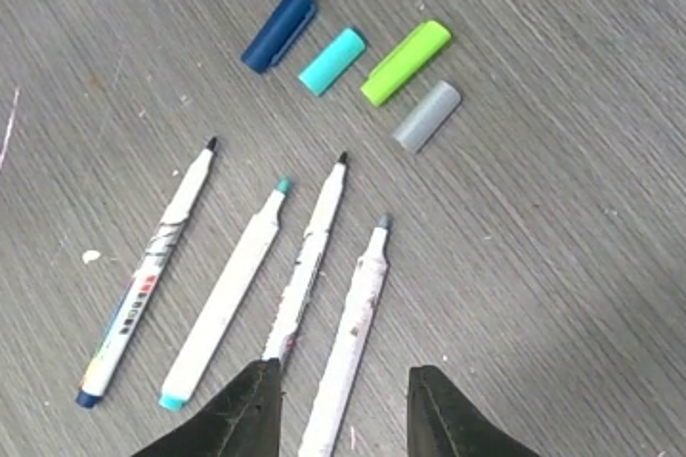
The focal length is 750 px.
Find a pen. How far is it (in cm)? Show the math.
Position in the image: (123, 324)
Opposite edges: (82, 407), (215, 137)
Size in pixels = √((215 - 82)² + (407 - 137)²) = 301 px
True size ≈ 13.5 cm
Depth = focal length × true size / size in pixels = 750 × 13.5 / 301 = 33.6 cm
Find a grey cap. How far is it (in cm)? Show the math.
Position in the image: (442, 100)
Opposite edges: (402, 146), (453, 86)
Size in pixels = √((453 - 402)² + (146 - 86)²) = 79 px
True size ≈ 3.1 cm
Depth = focal length × true size / size in pixels = 750 × 3.1 / 79 = 29.4 cm
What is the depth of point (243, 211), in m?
0.333
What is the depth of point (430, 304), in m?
0.306
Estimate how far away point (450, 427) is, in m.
0.105
